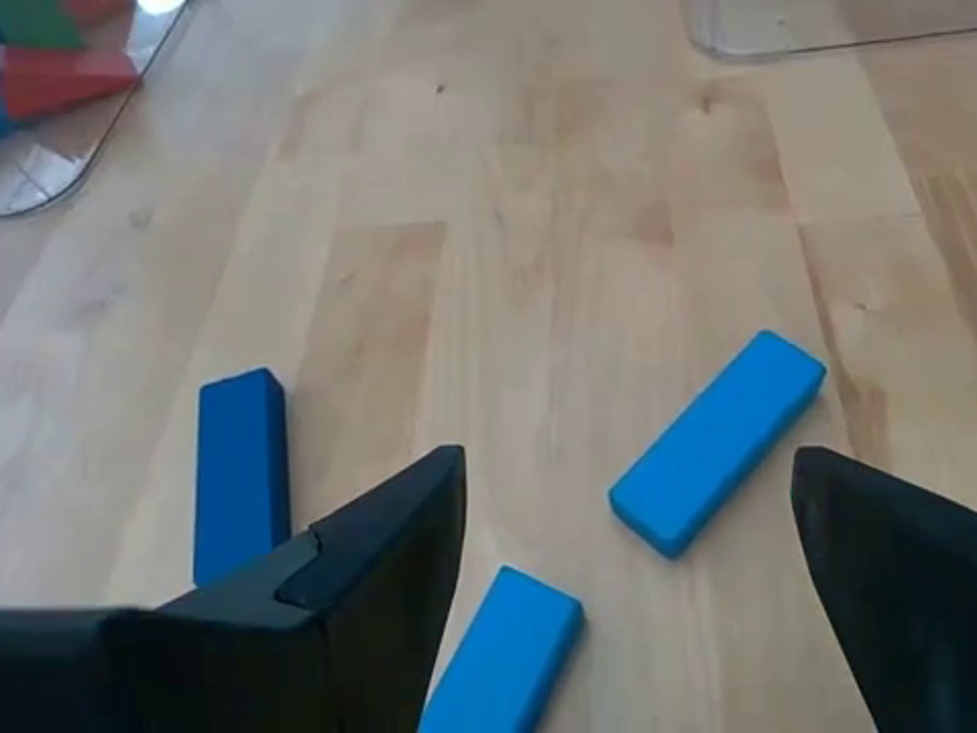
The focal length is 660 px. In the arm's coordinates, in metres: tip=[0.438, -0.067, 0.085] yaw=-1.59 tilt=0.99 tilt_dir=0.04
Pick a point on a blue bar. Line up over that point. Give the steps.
Blue bar: at (719, 442)
Spot straight below the gripper: (634, 633)
Offset right in the image ≈ 0.028 m
Offset up in the image ≈ 0.049 m
Image right, in the arm's axes = (cos(yaw), sin(yaw)) = (cos(-1.59), sin(-1.59)) = (-0.019, -1.000)
Image up, in the arm's axes = (-sin(yaw), cos(yaw)) = (1.000, -0.019)
Move = offset right × image right + offset up × image up = 0.028 × (-0.019, -1.000) + 0.049 × (1.000, -0.019) = (0.048, -0.029) m
Target = tip + move = (0.438, -0.067) + (0.048, -0.029) = (0.486, -0.096) m
Distance to move = √(0.048² + (-0.029)²) = 0.056 m
Already lined up (within 0.02 m)? 0.056 ≥ 0.02, so no
